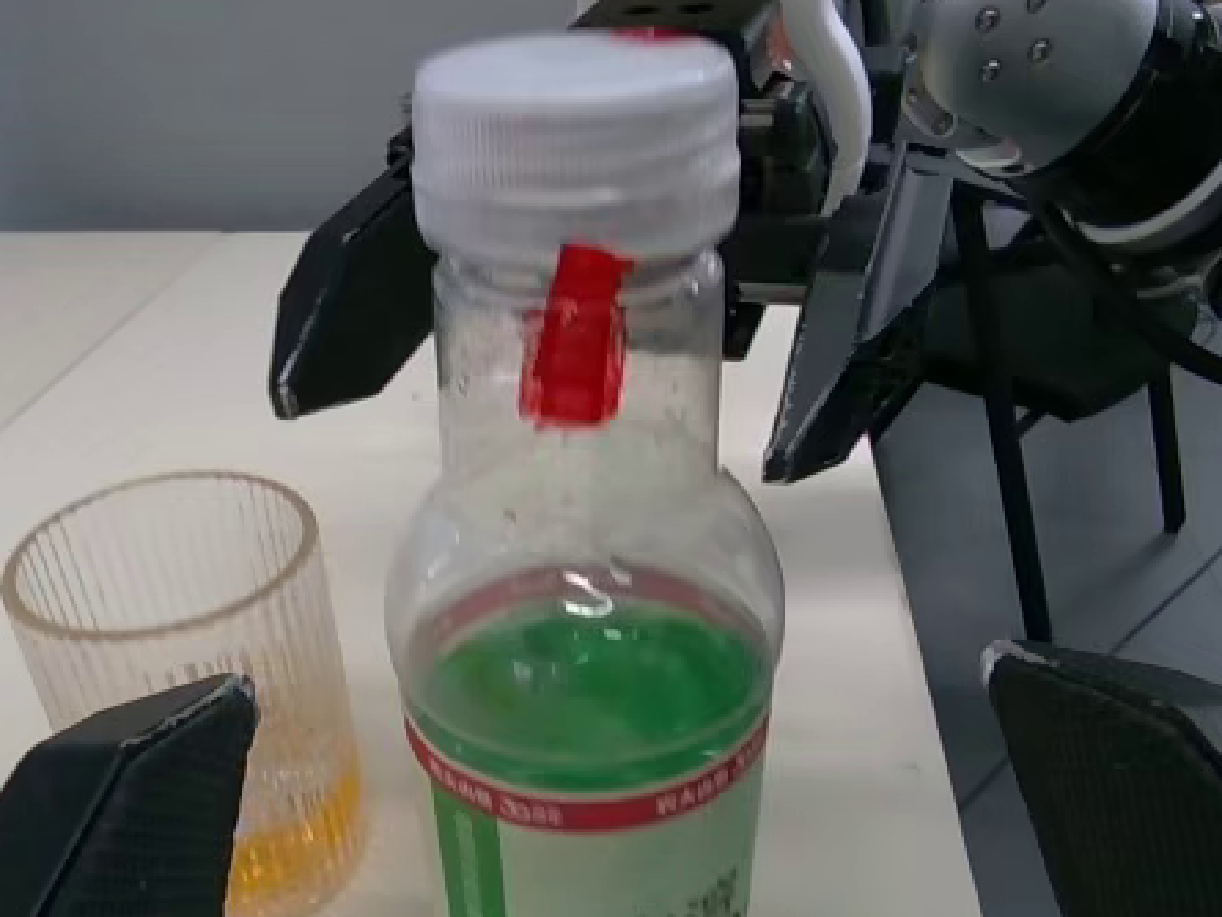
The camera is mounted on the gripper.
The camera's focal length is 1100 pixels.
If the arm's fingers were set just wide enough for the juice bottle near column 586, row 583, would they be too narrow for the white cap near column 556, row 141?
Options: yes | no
no
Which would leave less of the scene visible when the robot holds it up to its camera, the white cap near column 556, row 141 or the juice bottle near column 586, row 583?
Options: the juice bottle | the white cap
the juice bottle
